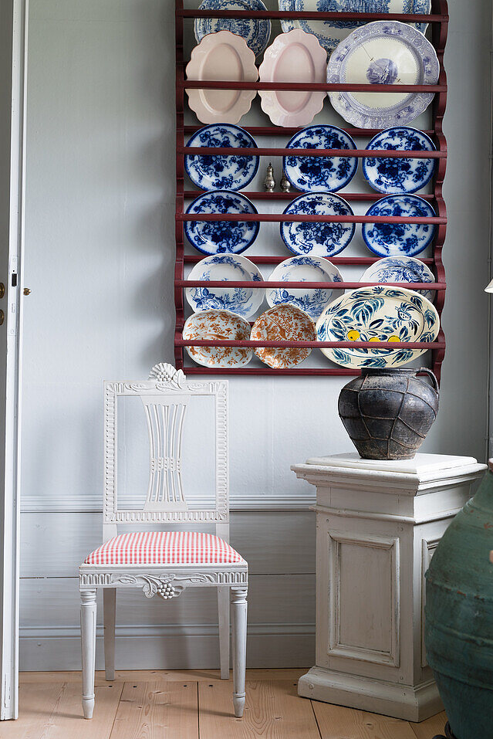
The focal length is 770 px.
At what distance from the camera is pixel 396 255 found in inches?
110

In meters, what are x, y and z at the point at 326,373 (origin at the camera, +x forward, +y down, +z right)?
(2.78, 0.01, 0.29)

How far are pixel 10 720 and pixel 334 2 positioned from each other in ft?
8.52

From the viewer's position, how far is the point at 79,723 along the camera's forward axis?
2264 mm

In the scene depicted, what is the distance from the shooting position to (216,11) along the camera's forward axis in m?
2.66

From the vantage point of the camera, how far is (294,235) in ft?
9.11

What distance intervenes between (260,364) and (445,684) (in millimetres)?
1334

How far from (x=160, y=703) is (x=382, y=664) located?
2.29 ft

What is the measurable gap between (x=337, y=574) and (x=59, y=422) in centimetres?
110

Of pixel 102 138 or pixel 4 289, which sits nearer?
pixel 4 289

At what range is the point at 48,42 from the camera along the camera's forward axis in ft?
8.97

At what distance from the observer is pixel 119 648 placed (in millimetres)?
2716

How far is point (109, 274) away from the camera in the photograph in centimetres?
276

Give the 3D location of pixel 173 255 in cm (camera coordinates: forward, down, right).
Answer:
(278, -41, -26)

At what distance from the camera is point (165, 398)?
2606mm

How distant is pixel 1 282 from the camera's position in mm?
2277

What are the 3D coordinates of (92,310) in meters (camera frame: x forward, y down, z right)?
(2.76, -0.21, -0.55)

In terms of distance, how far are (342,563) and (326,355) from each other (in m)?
0.74

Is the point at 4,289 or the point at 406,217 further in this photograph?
the point at 406,217

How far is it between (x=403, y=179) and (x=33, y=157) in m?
1.34

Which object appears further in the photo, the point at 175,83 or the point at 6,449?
the point at 175,83
